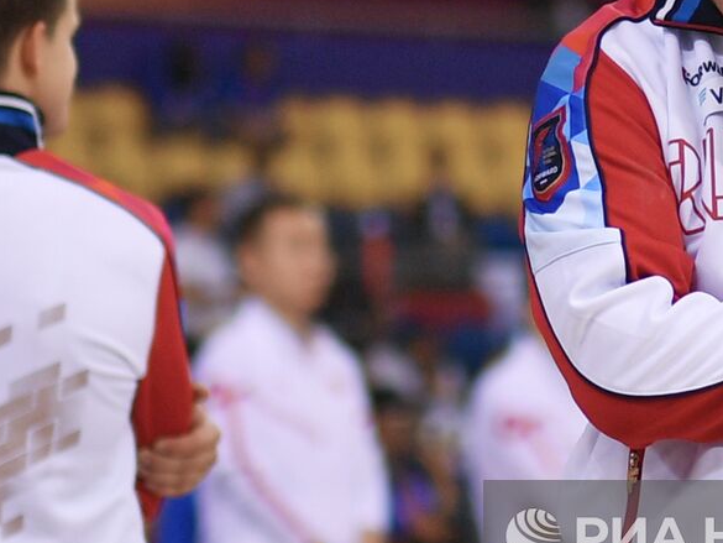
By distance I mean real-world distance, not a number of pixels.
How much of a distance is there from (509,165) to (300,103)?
2157 mm

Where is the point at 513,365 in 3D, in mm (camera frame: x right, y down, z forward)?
(543, 336, 13082)

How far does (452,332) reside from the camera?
2125 cm

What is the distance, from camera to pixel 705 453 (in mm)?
3720

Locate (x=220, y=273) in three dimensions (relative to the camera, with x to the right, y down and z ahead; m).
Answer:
(-0.86, 0.01, 22.33)

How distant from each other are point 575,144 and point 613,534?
1.35 feet

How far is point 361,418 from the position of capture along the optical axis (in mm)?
12219

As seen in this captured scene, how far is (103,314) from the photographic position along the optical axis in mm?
4832

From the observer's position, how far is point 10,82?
505 centimetres

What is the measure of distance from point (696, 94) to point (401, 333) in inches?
662

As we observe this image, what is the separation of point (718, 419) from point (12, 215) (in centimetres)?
152

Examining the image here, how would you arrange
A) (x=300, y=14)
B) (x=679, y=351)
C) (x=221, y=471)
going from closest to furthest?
(x=679, y=351)
(x=221, y=471)
(x=300, y=14)

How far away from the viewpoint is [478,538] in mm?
14644

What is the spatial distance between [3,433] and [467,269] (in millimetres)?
16903

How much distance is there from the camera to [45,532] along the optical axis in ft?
15.6

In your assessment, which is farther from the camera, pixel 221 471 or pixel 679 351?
pixel 221 471

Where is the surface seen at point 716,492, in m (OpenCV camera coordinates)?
(0.36, 0.22, 3.68)

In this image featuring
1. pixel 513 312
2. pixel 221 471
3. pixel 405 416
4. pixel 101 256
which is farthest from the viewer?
pixel 513 312

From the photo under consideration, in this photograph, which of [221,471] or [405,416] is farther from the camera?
[405,416]

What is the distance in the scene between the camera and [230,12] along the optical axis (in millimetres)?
33181

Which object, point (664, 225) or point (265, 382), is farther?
point (265, 382)

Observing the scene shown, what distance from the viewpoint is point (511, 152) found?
2957cm

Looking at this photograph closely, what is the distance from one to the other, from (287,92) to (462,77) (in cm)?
167
